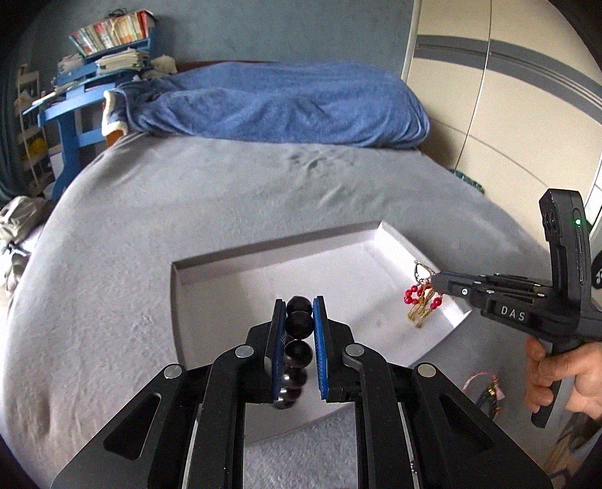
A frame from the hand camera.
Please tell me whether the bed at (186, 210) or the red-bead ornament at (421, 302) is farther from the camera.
The bed.
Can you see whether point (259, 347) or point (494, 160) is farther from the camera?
Point (494, 160).
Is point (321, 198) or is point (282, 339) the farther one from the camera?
Point (321, 198).
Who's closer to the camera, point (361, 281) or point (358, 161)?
Point (361, 281).
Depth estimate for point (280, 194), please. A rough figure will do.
~44 centimeters.
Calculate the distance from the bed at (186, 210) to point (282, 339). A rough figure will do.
~34 centimeters.
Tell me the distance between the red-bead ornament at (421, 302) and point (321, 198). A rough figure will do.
~29 centimeters.
